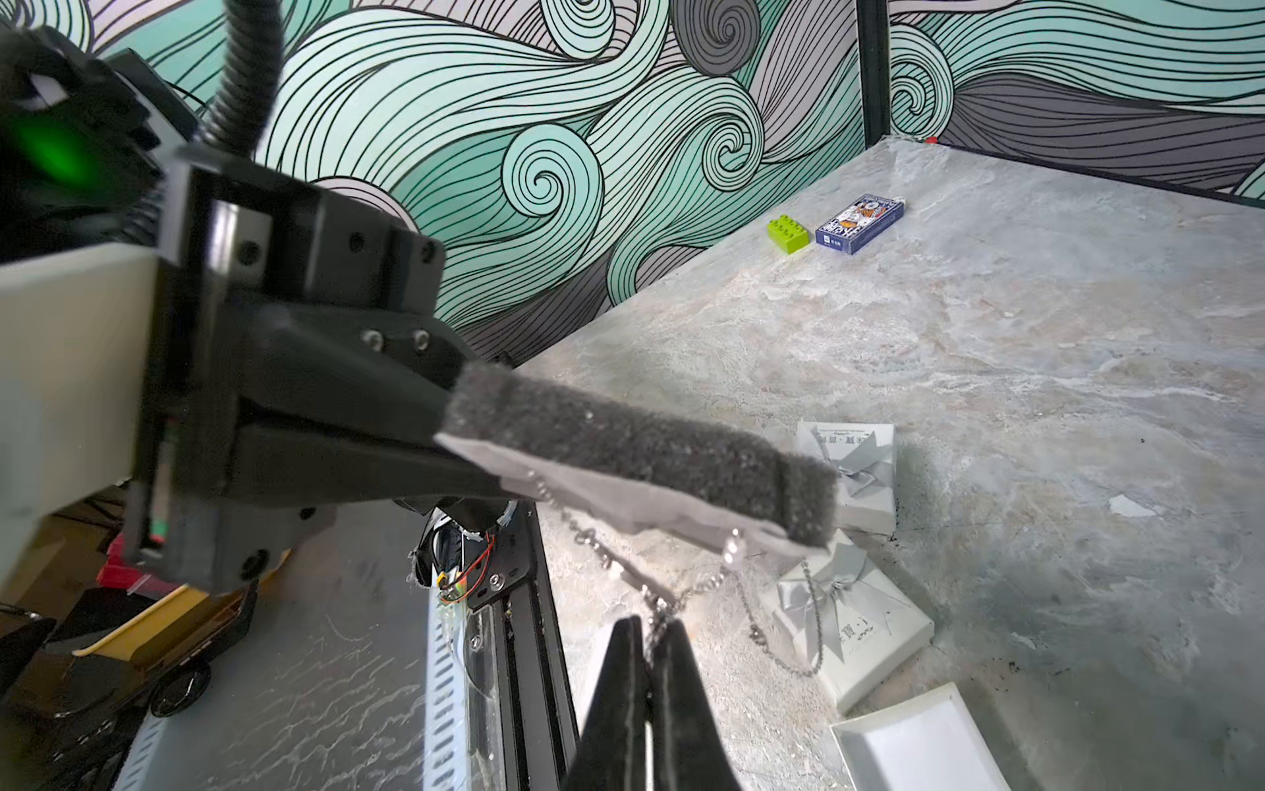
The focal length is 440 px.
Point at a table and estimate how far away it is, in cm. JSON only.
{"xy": [1026, 356], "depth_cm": 39.2}
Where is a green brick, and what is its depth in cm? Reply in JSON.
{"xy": [788, 233], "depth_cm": 62.5}
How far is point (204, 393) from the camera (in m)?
0.11
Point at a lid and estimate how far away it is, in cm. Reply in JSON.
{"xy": [848, 617], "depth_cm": 30.5}
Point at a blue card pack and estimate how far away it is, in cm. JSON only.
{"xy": [858, 223], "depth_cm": 58.7}
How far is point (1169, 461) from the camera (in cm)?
30.3
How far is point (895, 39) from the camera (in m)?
0.67
